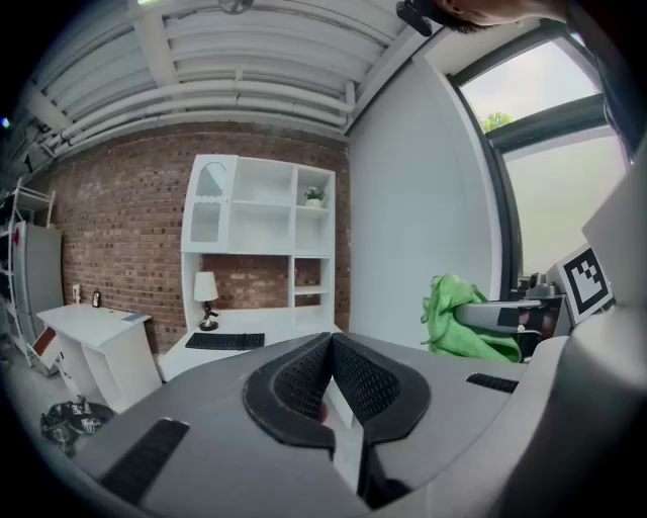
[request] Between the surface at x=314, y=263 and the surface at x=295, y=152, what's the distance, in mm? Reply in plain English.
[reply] I get 1087 mm.
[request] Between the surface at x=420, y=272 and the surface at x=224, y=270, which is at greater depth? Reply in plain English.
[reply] The surface at x=224, y=270 is deeper.
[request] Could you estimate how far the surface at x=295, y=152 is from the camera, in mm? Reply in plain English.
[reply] 1282 mm.
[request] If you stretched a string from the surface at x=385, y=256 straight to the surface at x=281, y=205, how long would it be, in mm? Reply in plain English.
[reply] Approximately 802 mm.
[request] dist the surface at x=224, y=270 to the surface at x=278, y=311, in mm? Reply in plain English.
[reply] About 545 mm, straight-line.
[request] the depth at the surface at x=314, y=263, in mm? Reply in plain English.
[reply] It's about 1368 mm away.
